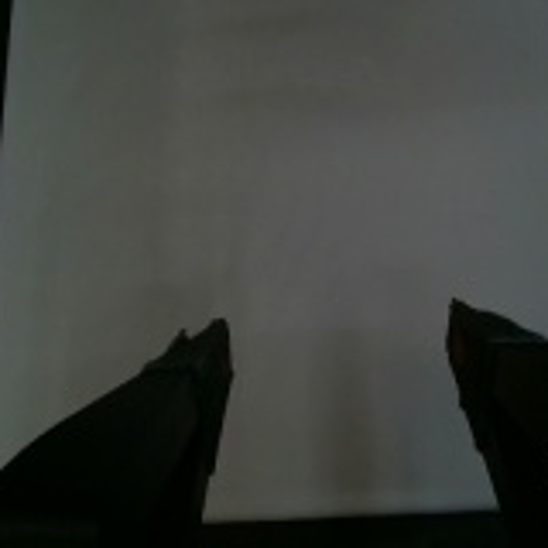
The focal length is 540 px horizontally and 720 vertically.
Estimate depth: pixel (536, 375). Report lengths in m. Number only.
0.098
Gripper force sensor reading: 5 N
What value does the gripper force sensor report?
5 N
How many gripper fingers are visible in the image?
Two gripper fingers are visible.
Tell me the distance from the viewpoint to the white sheet located at (285, 114). Report lengths in m. Number only.
0.247
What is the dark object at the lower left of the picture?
A gripper finger
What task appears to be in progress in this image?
Unclear; no object is being handled
